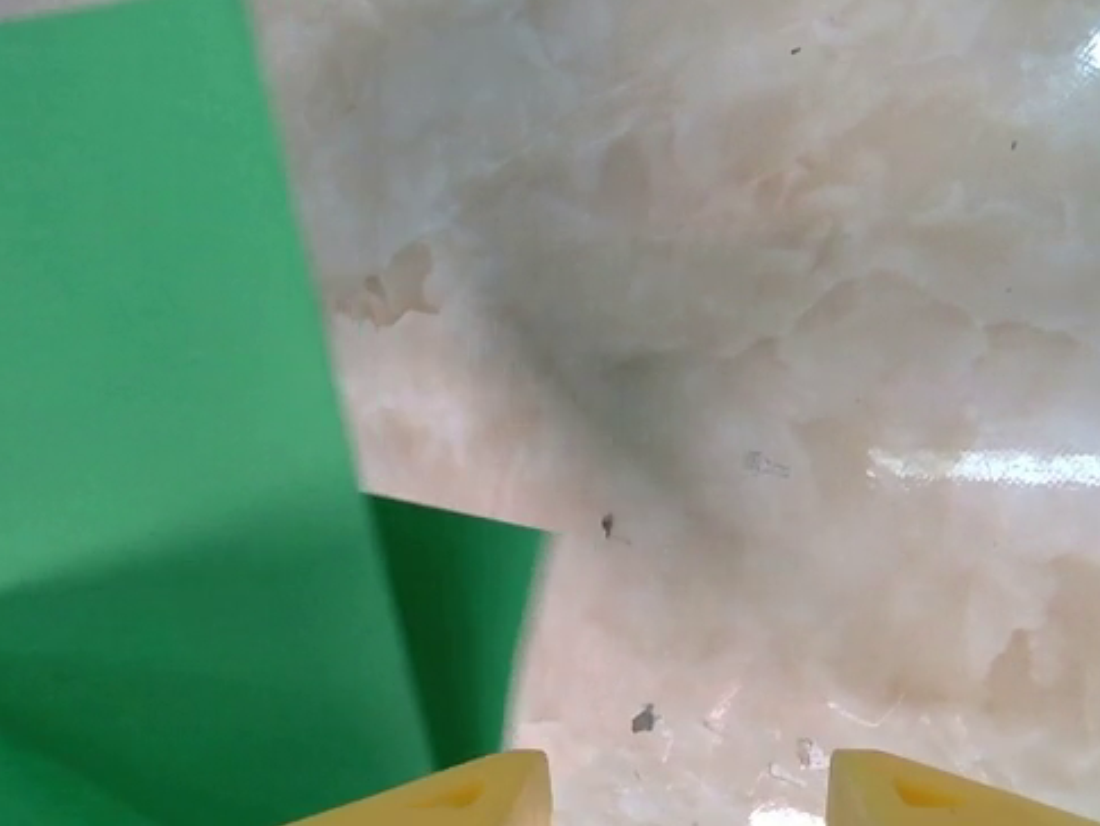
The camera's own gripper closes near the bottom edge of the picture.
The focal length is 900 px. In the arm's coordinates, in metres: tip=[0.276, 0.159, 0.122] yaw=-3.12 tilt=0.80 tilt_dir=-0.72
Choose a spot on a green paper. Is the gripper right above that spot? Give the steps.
Green paper: at (189, 677)
Spot straight below the gripper: (1021, 646)
Error right in the image: about -0.089 m
Error up in the image: about 0.003 m
Image right, in the arm's axes = (cos(yaw), sin(yaw)) = (cos(-3.12), sin(-3.12)) = (-1.000, -0.022)
Image up, in the arm's axes = (-sin(yaw), cos(yaw)) = (0.022, -1.000)
Move = error right * image right + error up * image up = -0.089 * (-1.000, -0.022) + 0.003 * (0.022, -1.000) = (0.089, -0.001) m
New position = tip + move = (0.276, 0.159) + (0.089, -0.001) = (0.365, 0.158) m
Distance to move = sqrt(0.089^2 + (-0.001)^2) = 0.089 m
Lined up (within 0.02 m)? 0.089 >= 0.02, so no
